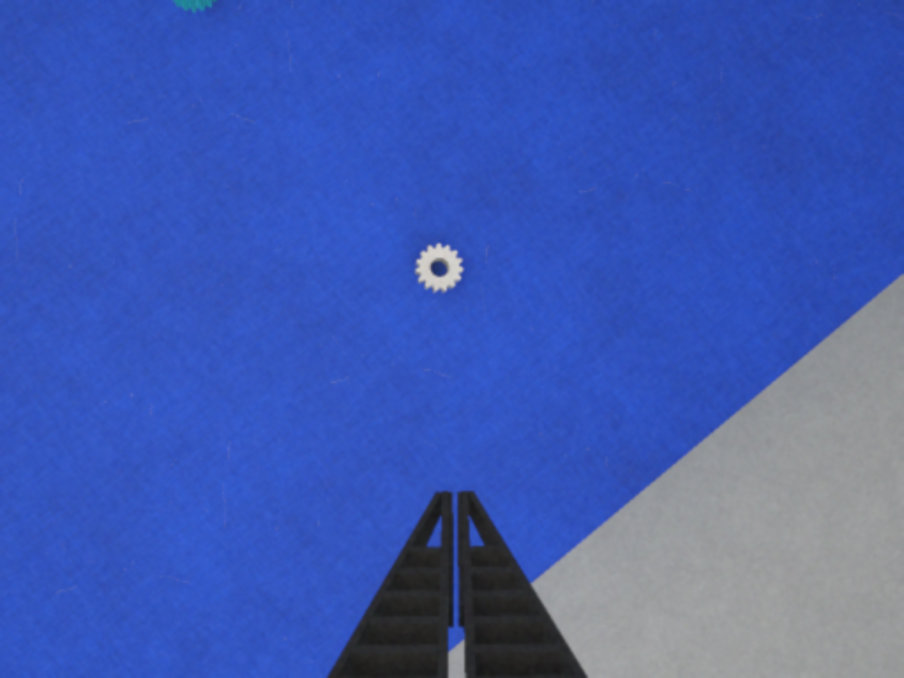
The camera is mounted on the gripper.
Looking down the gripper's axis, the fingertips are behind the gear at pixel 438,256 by 0.252 metres.
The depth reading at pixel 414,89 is 0.407 metres.
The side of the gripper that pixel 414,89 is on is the left.
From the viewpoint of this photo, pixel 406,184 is 0.405 metres away.
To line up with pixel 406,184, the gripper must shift left.
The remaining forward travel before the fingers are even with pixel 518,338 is 0.247 metres.
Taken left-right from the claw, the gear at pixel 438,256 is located 0.008 metres left.
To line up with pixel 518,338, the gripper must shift right.
